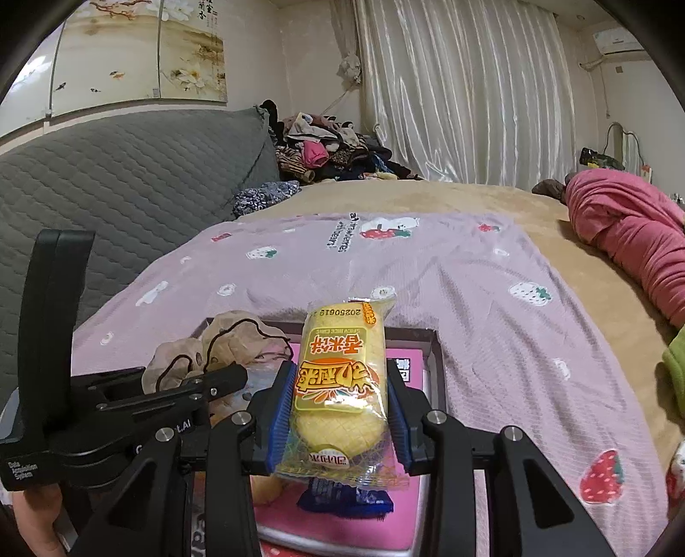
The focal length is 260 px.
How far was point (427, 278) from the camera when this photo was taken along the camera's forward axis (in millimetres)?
388

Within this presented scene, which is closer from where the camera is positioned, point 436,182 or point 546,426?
point 546,426

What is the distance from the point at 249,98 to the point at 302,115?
17.35 inches

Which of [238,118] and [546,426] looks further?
[238,118]

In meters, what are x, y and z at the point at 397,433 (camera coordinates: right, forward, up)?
(0.019, 0.078, -0.045)

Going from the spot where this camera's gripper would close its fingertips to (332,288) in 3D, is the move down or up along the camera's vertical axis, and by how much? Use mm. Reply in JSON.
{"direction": "up", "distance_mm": 53}

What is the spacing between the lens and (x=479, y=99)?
5.200ft

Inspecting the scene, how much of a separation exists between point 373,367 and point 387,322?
0.710 ft

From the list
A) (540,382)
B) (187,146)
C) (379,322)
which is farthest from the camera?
(187,146)

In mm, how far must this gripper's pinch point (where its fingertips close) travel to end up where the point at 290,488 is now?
133

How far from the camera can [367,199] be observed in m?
0.934

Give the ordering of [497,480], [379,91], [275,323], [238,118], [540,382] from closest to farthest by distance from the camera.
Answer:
[497,480] < [540,382] < [275,323] < [238,118] < [379,91]

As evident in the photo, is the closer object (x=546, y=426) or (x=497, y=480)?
(x=497, y=480)

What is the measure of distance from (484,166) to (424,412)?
257.2 centimetres

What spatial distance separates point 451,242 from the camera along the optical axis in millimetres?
506

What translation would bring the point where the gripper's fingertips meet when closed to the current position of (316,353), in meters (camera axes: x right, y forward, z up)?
(-0.011, -0.019, 0.014)

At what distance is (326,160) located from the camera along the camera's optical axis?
4.778 ft

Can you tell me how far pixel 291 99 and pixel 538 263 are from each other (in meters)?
2.609

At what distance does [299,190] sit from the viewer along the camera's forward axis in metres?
1.329

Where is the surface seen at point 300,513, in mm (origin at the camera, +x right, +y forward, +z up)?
(-31, 153, -166)

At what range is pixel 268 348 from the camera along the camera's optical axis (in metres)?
0.186

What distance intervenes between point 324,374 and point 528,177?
111.36 inches

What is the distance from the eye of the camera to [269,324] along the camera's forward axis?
322 millimetres

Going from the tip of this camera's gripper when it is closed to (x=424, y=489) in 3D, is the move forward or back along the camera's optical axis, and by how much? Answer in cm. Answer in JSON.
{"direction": "forward", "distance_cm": 2.8}

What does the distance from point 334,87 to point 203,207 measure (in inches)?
77.24

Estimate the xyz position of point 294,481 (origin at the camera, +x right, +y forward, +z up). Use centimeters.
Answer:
(-3.8, 17.8, -15.1)

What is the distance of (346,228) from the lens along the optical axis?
0.635 m
